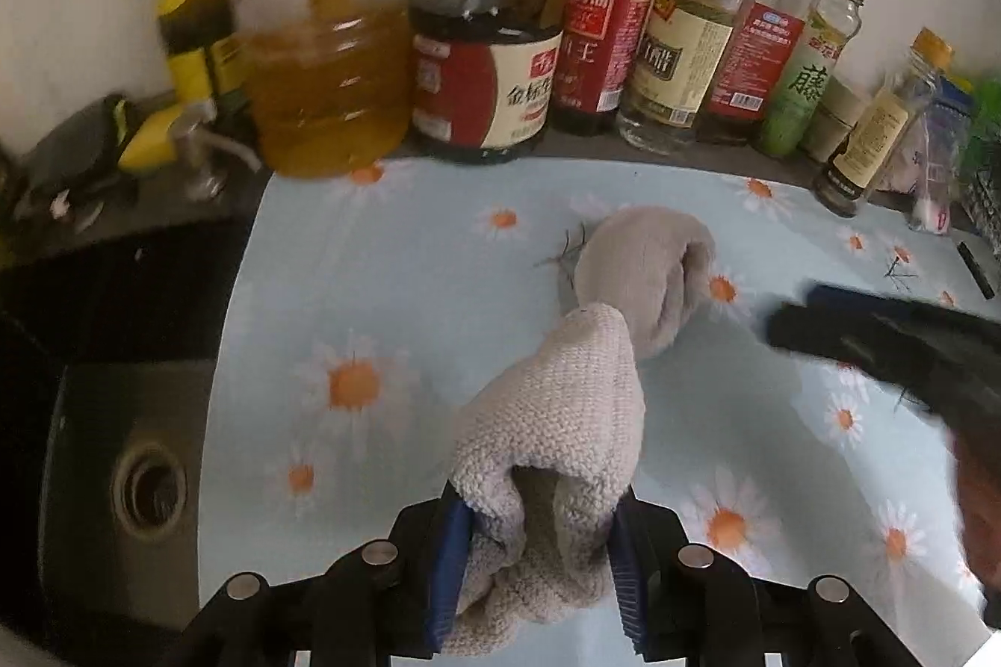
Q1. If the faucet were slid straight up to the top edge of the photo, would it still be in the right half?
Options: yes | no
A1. no

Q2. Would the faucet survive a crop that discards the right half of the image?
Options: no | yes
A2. yes

